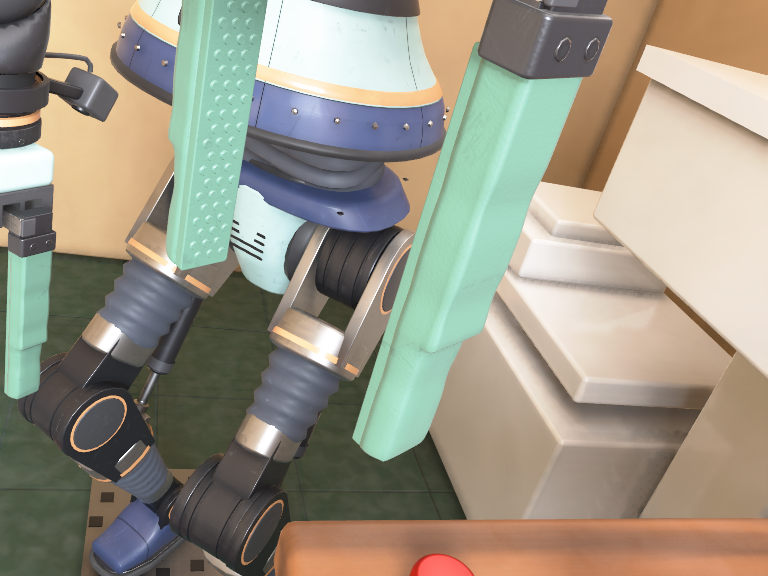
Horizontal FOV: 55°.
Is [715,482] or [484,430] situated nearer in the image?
[715,482]

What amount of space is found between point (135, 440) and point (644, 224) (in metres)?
0.835

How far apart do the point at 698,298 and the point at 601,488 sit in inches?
21.55

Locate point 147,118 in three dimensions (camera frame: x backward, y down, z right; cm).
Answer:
(-199.9, -46.0, -64.1)

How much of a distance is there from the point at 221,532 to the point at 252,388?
3.155 ft

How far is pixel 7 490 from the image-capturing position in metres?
1.384

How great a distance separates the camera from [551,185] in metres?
1.833

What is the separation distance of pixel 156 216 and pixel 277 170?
236 millimetres

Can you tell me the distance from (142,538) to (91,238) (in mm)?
1119

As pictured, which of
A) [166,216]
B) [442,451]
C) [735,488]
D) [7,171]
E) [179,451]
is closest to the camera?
[7,171]

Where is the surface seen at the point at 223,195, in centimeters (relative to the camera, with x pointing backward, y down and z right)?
(-22.0, -2.8, -4.8)

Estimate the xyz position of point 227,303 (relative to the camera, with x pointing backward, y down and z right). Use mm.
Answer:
(-2144, 45, -455)

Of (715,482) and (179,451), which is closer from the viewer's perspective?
(715,482)

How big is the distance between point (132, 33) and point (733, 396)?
3.443 feet

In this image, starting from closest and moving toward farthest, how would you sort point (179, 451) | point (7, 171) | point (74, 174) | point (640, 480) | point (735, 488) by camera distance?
point (7, 171) → point (735, 488) → point (640, 480) → point (179, 451) → point (74, 174)

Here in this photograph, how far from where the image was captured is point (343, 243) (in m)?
0.931

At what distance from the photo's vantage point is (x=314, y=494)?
157.9 centimetres

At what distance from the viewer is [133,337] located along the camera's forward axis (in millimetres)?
1005

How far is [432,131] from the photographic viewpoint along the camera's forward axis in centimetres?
80.9

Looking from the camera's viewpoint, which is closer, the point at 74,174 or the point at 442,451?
the point at 442,451

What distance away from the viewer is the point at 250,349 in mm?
1976

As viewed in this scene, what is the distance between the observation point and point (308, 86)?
0.703 m

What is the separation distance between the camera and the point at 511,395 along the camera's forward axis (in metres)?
1.496
